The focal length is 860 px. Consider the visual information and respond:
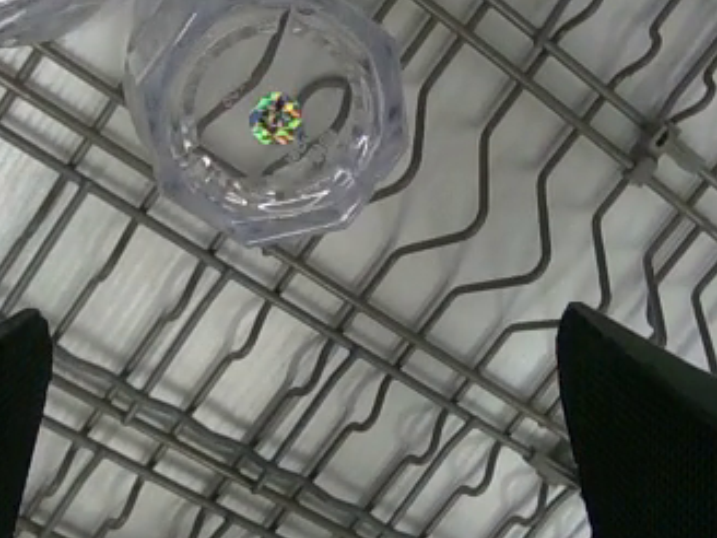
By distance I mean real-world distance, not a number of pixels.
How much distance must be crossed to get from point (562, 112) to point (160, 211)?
0.150 m

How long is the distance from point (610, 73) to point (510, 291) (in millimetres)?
90

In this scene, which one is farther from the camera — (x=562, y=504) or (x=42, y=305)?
(x=562, y=504)

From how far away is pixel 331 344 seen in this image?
326 mm

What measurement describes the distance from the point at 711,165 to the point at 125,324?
9.10 inches

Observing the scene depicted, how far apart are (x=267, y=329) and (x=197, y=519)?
8.3 centimetres

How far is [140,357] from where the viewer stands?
12.30 inches

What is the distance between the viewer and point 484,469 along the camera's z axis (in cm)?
36.3

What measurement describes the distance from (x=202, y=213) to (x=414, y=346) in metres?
0.143

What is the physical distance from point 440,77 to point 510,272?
3.21 inches

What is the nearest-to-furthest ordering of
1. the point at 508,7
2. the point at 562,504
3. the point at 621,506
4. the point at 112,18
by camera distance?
the point at 621,506 → the point at 112,18 → the point at 508,7 → the point at 562,504

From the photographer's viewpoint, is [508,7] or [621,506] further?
[508,7]

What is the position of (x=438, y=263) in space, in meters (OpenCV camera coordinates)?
(0.030, -0.002, 0.327)

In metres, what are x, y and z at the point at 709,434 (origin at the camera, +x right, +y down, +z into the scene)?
(0.038, 0.018, 0.096)

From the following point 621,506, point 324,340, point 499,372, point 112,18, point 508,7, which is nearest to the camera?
point 621,506

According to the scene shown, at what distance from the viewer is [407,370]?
34.0cm

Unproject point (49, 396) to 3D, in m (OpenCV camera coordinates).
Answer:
(-0.113, 0.047, 0.309)

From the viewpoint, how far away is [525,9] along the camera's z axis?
30.2 centimetres

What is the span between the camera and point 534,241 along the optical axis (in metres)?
0.334

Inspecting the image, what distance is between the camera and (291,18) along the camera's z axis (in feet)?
0.642

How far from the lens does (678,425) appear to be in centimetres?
10.3

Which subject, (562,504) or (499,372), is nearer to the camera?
(499,372)

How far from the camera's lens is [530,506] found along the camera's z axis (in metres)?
0.374
